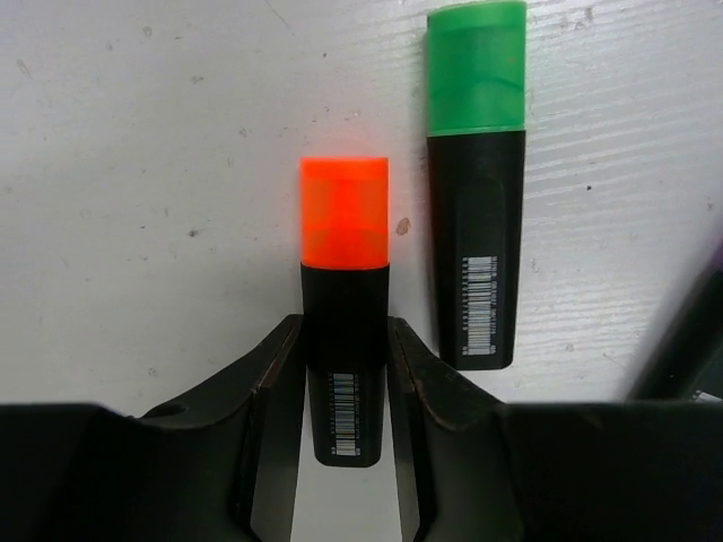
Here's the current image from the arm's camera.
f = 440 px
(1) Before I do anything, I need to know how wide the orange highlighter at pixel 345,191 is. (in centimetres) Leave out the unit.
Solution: 2.6
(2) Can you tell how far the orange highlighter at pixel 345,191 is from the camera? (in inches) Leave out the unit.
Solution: 4.9
